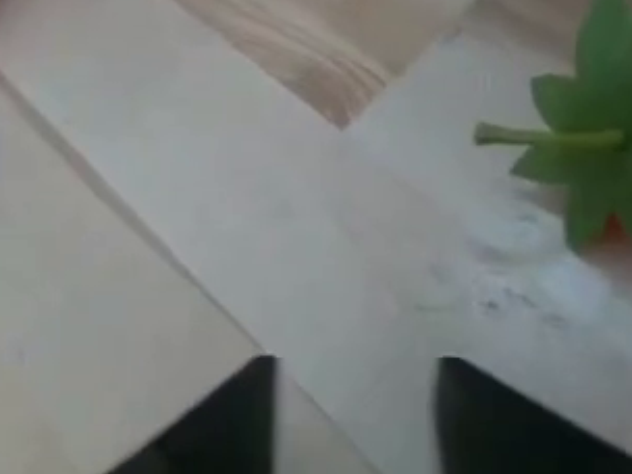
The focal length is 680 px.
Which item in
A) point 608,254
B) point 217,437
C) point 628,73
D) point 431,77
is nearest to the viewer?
point 217,437

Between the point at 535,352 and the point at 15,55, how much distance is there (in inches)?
5.86

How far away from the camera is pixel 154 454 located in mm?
70

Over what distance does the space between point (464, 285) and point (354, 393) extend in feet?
0.094

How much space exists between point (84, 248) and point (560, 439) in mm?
111

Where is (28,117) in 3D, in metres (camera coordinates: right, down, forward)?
(-0.073, -0.030, 0.169)

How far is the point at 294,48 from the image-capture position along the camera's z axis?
156 millimetres

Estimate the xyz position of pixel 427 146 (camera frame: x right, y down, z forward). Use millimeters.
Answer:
(22, -18, 139)

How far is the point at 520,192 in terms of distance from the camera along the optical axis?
13.0 cm

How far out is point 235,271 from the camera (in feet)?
0.454

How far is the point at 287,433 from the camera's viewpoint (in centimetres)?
12.3

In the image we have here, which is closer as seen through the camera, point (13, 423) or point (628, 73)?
point (628, 73)

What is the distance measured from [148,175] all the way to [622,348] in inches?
4.06

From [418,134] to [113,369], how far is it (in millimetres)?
79

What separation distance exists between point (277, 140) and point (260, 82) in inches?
0.65

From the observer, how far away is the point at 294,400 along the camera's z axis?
4.93 inches

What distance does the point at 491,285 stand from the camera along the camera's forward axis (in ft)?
0.409

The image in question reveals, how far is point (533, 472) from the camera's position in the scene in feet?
0.224

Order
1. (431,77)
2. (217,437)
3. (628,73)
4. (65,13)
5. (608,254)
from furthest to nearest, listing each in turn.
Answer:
(65,13) → (431,77) → (608,254) → (628,73) → (217,437)

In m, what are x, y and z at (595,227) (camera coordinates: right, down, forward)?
(0.049, -0.002, 0.120)

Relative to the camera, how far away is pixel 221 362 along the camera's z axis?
13.2 cm

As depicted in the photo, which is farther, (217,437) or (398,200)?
(398,200)

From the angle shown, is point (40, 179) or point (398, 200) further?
point (40, 179)
